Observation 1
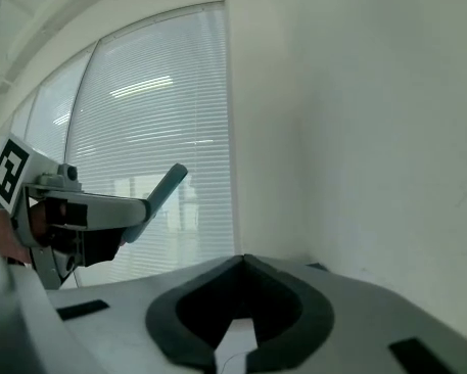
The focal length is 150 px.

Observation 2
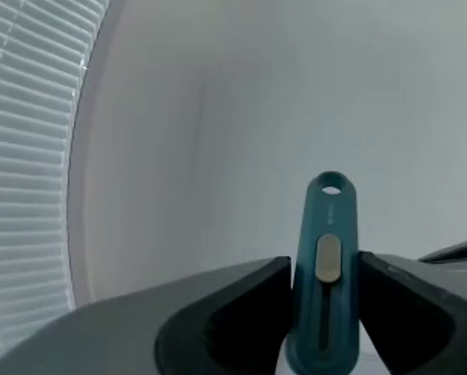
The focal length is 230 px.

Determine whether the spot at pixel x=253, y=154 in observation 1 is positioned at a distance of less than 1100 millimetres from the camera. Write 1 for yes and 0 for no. 1
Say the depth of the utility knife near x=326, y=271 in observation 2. Roughly 96 millimetres from the viewpoint.
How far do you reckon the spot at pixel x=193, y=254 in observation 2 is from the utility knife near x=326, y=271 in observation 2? I get 548 millimetres.
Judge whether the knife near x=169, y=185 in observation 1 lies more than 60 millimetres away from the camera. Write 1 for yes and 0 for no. 1
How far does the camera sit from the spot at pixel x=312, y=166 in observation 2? Around 439 millimetres.
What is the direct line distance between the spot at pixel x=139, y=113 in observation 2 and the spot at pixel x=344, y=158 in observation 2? About 415 millimetres apart.
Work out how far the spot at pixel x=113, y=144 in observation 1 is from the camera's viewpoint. Looks like 655 millimetres.
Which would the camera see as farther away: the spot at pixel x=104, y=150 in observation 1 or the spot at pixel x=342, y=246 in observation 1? The spot at pixel x=104, y=150 in observation 1 is further.
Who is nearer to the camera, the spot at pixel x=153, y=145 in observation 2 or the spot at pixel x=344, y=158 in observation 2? It's the spot at pixel x=344, y=158 in observation 2.
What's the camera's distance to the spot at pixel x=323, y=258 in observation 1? Estimated at 415 millimetres.
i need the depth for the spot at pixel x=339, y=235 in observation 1 Looks like 340 millimetres.
